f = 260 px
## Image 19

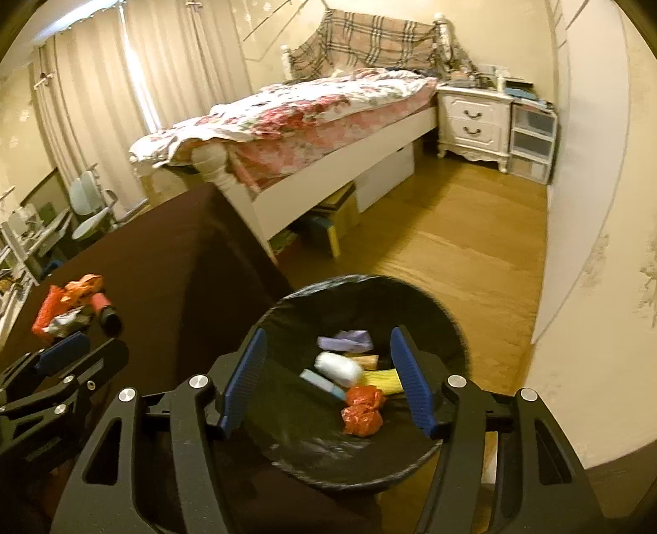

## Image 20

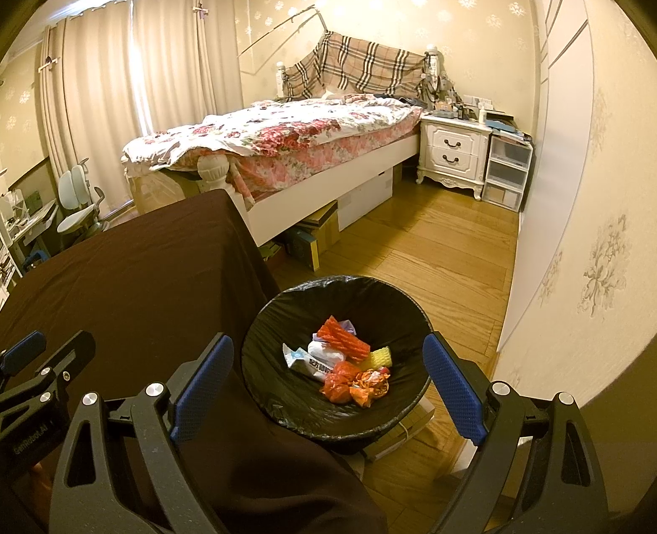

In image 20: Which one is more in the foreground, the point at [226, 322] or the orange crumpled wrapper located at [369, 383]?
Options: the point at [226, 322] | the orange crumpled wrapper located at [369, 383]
the point at [226, 322]
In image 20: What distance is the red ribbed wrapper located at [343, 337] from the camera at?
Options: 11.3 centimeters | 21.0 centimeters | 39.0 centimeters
39.0 centimeters
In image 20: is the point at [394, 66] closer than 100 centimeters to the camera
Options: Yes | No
No
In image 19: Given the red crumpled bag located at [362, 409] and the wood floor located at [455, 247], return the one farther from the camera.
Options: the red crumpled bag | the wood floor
the wood floor
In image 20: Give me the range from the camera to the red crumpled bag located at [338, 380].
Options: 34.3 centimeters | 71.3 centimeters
34.3 centimeters
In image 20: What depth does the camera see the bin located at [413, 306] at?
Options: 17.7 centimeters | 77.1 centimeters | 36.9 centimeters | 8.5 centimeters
36.9 centimeters
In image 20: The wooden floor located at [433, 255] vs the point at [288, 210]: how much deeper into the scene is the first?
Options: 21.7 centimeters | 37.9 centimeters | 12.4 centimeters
21.7 centimeters
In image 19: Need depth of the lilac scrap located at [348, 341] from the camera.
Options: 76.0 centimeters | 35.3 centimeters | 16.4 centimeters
35.3 centimeters
